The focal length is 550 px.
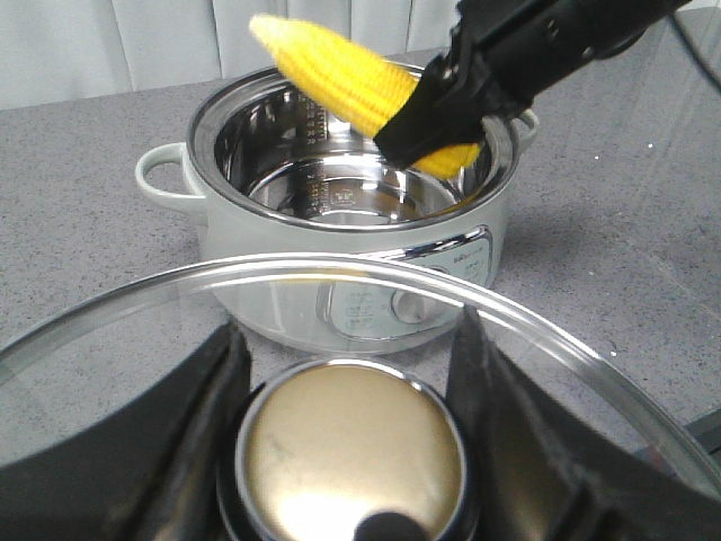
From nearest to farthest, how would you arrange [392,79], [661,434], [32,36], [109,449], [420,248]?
[109,449], [661,434], [420,248], [392,79], [32,36]

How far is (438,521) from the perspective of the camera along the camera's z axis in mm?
84

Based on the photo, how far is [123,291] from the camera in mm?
172

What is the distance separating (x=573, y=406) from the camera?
0.356m

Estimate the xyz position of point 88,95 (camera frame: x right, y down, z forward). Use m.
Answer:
(-0.342, -0.188, 0.698)

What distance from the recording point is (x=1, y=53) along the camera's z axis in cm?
62.8

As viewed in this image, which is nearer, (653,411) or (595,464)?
(595,464)

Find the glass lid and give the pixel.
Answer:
(540,327)

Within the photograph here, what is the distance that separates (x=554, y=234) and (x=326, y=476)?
0.480 metres

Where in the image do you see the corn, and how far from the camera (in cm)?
(349, 86), 36.7 cm

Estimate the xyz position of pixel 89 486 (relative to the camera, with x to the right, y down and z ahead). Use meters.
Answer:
(-0.031, 0.027, 0.063)

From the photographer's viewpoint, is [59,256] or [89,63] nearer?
[59,256]

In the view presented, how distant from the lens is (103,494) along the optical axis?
0.062 metres

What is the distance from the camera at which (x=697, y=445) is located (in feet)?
0.485

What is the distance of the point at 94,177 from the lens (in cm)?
57.3

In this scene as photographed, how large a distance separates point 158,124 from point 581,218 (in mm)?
485

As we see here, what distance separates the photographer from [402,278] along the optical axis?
20.0cm

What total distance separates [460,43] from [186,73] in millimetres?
511

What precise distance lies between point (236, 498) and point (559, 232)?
491 mm
